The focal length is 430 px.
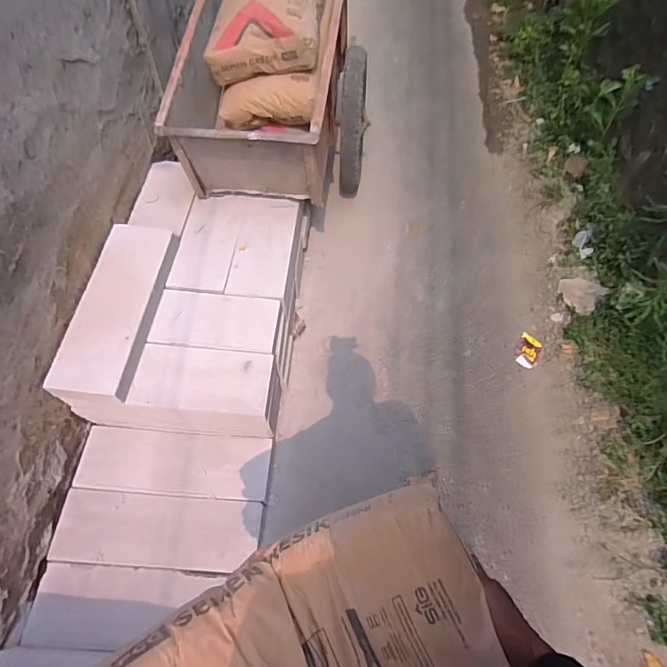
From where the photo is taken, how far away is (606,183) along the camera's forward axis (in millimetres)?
1810

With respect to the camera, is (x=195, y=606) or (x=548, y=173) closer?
(x=195, y=606)

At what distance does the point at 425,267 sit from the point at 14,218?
1380 mm

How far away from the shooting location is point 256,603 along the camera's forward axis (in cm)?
52.5

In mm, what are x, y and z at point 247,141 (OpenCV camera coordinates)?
(-261, -580, 1317)

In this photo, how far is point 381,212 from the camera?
1964 millimetres

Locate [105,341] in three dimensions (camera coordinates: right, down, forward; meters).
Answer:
(-0.642, 0.024, 1.214)

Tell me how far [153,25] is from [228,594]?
5.690ft

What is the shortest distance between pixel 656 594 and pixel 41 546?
1.732 metres

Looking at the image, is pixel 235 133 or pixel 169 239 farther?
pixel 169 239

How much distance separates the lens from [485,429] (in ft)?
4.837

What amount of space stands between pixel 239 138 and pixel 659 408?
1577mm

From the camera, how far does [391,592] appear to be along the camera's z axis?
50.7 cm

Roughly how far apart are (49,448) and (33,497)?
130 mm

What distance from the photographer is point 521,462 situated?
142.3 cm

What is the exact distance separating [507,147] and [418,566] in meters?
2.194

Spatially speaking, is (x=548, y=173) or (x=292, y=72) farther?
(x=548, y=173)

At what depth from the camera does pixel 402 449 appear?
4.715ft

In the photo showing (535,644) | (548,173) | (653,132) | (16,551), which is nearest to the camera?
(535,644)

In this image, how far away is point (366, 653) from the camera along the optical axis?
506mm

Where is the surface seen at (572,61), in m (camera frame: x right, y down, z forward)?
(1.172, -1.335, 2.158)

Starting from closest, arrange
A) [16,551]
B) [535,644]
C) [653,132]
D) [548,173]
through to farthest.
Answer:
1. [535,644]
2. [16,551]
3. [653,132]
4. [548,173]

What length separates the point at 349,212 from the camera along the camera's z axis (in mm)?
1958
